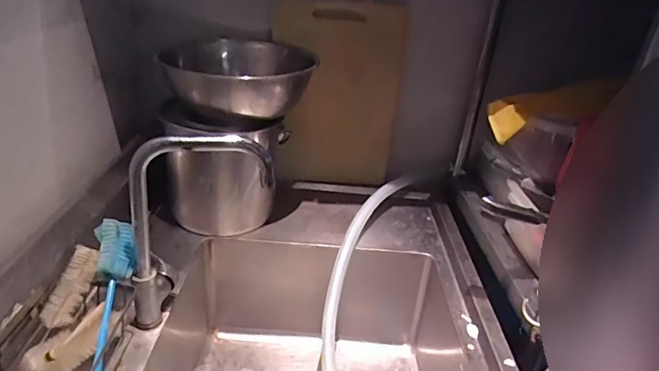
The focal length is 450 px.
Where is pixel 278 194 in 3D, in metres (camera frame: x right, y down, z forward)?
(-0.131, 0.024, 1.164)

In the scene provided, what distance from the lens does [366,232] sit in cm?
103.6

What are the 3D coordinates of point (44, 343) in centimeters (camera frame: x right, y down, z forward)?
(-37.8, 20.9, 59.8)

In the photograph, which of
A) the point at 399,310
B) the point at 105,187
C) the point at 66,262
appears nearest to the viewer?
the point at 66,262

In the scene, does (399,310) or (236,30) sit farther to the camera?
(236,30)

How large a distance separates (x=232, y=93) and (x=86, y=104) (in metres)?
0.307

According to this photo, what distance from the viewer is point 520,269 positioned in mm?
881

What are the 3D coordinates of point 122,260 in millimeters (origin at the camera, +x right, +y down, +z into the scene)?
(-318, 115, 693)

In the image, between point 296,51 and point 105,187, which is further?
point 296,51

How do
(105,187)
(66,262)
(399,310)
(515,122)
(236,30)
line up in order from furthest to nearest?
(236,30)
(399,310)
(515,122)
(105,187)
(66,262)

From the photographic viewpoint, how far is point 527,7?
2.993ft

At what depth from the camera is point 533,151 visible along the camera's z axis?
0.939 meters

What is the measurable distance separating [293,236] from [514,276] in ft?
1.527

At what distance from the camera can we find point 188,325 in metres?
1.096

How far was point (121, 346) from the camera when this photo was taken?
2.350 feet

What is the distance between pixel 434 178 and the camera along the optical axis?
123.2 centimetres

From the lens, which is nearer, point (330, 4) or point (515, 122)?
point (515, 122)

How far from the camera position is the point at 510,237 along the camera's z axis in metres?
1.026

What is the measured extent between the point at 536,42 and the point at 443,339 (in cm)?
75.6

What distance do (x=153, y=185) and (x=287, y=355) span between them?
518 mm

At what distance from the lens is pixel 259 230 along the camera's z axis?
1.035 metres

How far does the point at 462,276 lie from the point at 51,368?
723mm

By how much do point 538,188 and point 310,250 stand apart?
506 mm
